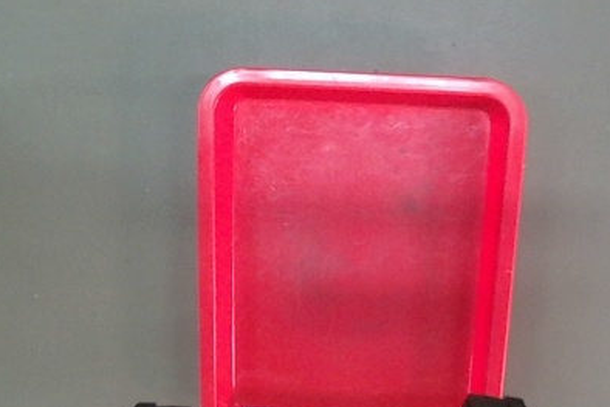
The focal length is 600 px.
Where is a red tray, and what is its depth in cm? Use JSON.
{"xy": [358, 195], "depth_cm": 52.0}
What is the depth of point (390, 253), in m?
0.529
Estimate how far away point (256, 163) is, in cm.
51.5
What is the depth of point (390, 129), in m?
0.509
